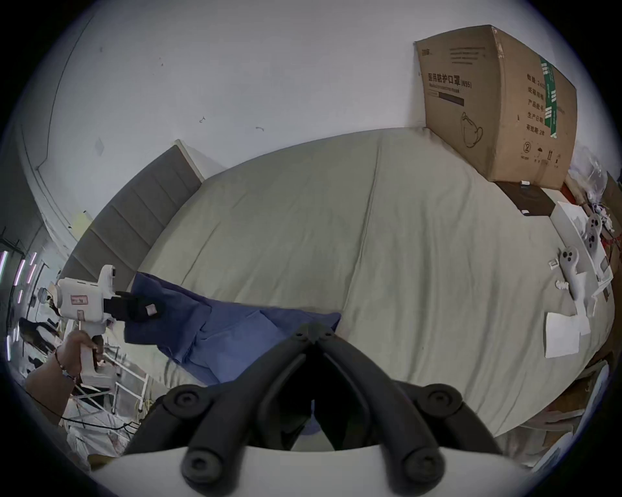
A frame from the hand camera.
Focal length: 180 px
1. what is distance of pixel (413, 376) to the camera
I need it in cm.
Approx. 18.2 cm
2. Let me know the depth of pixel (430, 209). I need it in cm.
Approx. 35.7 cm
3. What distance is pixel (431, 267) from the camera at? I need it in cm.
Approx. 27.6 cm
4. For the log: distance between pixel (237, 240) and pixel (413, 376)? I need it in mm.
Approx. 499 mm
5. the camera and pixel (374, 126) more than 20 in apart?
Yes
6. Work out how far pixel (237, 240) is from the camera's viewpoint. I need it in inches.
Approx. 19.2 in
